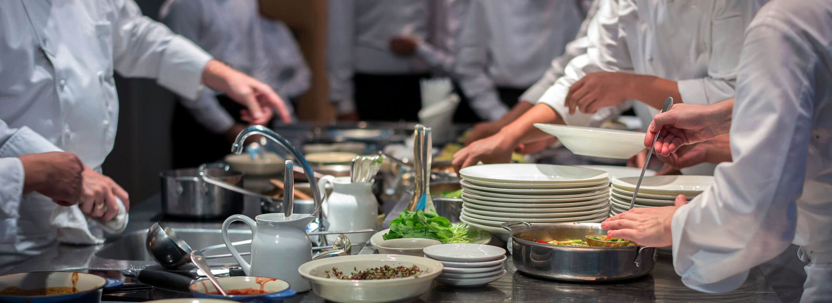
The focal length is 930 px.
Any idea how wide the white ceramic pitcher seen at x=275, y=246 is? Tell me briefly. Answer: About 0.15 m across.
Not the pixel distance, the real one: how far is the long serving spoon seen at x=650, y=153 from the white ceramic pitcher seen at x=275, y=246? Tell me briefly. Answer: It's about 0.68 m.
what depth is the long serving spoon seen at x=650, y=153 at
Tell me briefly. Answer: It's roughly 1.66 m from the lens.
